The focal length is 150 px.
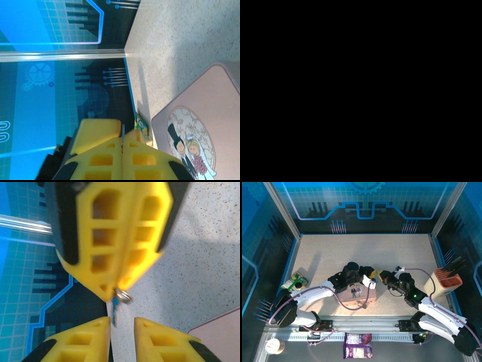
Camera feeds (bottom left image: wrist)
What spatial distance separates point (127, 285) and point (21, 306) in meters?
0.595

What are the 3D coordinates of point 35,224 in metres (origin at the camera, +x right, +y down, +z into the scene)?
(-0.391, -0.217, 0.671)

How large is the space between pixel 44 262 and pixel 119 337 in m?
0.449

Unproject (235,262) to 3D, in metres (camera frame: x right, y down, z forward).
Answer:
(0.175, -0.014, 0.219)

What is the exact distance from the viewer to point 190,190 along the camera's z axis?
30.0 centimetres

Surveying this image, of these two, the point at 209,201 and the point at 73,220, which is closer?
the point at 73,220

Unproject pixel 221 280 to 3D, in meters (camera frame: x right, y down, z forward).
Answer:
(0.165, 0.015, 0.234)

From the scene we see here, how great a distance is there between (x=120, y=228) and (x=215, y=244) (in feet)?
0.838

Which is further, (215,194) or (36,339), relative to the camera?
(36,339)

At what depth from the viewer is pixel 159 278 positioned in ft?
1.194

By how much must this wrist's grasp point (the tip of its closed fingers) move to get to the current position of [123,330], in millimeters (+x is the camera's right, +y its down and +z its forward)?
(12, 167, 404)

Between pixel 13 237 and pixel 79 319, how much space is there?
46.0 centimetres

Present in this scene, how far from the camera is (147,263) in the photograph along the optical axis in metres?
0.072

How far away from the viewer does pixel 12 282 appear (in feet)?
1.815

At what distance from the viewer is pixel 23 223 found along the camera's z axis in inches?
25.56

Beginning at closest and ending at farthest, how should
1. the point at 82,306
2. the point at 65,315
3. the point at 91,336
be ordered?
the point at 91,336 < the point at 65,315 < the point at 82,306

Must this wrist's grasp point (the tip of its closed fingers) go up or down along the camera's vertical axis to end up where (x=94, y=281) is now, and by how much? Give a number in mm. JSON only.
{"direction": "up", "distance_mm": 30}

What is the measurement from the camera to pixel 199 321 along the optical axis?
0.263 m

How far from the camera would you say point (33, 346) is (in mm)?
492

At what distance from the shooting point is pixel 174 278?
319 millimetres

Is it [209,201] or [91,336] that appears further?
[209,201]

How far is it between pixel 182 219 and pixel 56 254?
0.576m

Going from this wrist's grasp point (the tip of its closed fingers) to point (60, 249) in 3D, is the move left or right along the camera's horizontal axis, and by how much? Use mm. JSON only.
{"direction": "left", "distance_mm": 22}

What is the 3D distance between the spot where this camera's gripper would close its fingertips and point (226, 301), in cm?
21.2

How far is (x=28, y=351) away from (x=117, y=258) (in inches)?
22.93

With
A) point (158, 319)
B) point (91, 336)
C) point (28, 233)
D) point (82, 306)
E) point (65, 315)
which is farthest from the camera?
point (28, 233)

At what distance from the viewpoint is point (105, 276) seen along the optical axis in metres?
0.065
